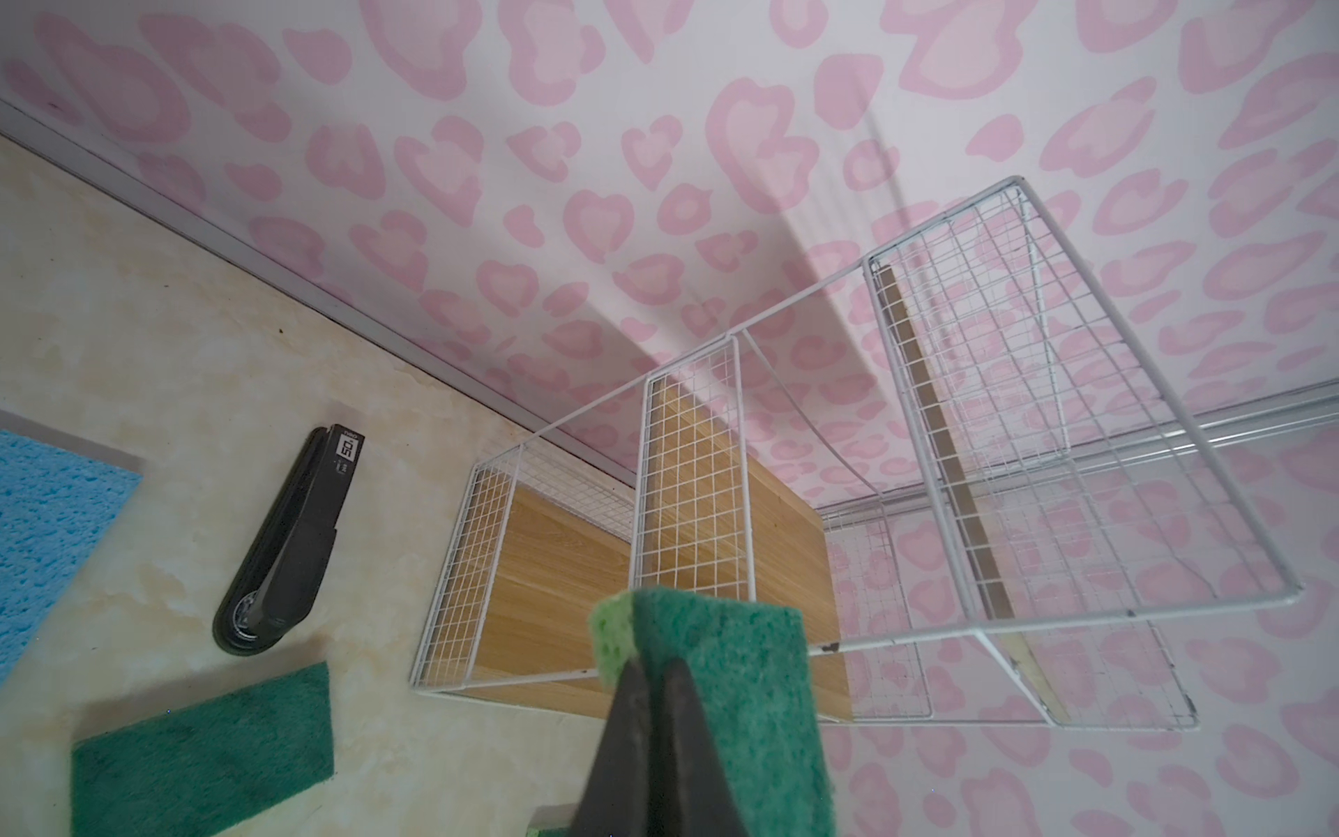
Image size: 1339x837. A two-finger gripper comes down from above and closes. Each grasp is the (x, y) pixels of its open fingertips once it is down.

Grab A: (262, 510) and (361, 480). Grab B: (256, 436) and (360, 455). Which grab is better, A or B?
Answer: A

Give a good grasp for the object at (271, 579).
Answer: [[259, 497], [345, 564]]

